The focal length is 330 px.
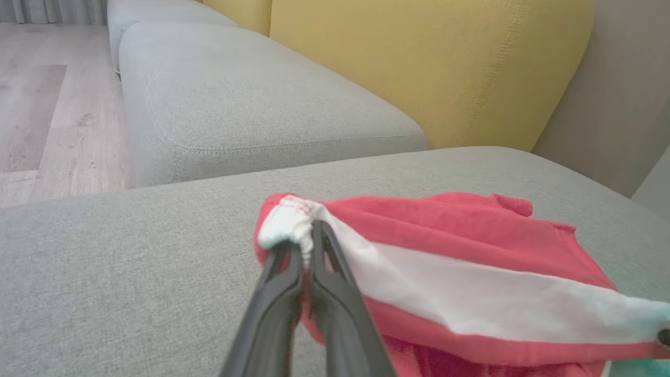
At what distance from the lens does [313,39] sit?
1178 millimetres

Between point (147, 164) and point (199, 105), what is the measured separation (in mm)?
136

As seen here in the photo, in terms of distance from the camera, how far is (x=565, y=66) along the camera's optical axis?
0.758 metres

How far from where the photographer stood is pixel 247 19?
159.2cm

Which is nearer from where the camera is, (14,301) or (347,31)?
(14,301)

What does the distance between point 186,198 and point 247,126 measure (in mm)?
261

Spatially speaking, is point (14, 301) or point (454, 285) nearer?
point (454, 285)

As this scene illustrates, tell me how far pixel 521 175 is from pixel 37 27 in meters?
3.381

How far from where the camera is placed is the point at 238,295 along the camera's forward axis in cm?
20.6

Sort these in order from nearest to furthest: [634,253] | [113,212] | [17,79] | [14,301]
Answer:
1. [14,301]
2. [113,212]
3. [634,253]
4. [17,79]

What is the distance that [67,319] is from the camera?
0.553 ft

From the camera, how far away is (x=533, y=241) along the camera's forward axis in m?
0.226

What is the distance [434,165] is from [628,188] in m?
0.765

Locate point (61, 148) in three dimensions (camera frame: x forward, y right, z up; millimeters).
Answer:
(1003, -894, 136)

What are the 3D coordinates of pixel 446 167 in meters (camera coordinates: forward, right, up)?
(0.468, 0.151, 0.028)

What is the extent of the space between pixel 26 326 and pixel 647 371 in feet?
1.298

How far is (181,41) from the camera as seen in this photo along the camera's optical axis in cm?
91.6

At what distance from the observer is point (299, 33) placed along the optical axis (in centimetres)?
125.1

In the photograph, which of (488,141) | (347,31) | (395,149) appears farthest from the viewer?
(347,31)

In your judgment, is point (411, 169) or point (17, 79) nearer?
point (411, 169)

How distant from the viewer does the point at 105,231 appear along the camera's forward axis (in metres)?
0.238

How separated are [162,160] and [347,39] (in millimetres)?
729

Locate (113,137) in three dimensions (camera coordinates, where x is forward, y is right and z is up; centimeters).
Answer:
(112.1, -78.8, 18.3)
